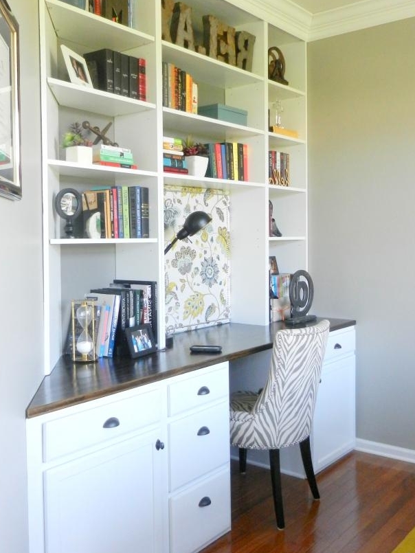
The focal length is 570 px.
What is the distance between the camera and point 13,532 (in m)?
1.46

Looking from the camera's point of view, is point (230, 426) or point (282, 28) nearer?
point (230, 426)

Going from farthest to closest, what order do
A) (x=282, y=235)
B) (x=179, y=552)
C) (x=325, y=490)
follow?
(x=282, y=235)
(x=325, y=490)
(x=179, y=552)

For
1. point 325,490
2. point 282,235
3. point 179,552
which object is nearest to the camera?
point 179,552

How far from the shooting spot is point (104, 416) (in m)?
1.95

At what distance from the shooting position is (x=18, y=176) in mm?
1549

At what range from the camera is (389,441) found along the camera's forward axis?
345 centimetres

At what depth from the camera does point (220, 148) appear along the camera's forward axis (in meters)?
3.12

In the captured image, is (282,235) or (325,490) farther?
(282,235)

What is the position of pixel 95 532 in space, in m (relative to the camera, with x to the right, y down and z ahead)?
(-0.37, 0.85, 1.91)

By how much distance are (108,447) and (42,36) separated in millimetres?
1506

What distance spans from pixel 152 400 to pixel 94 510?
1.41ft

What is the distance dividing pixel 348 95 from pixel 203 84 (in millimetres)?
903

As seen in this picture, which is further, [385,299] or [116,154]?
[385,299]

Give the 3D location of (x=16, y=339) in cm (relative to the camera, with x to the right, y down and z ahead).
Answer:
(-51, 17, 152)

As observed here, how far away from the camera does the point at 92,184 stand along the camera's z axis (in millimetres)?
2717

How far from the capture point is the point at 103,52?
7.94 feet

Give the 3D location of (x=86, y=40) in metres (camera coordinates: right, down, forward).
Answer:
(-0.55, -1.06, 2.54)

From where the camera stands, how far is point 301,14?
3453mm

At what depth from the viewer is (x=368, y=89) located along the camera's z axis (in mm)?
3438

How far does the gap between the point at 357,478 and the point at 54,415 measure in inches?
78.5

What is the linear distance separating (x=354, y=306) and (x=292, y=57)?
163 cm

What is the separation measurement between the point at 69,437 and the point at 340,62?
2810 millimetres
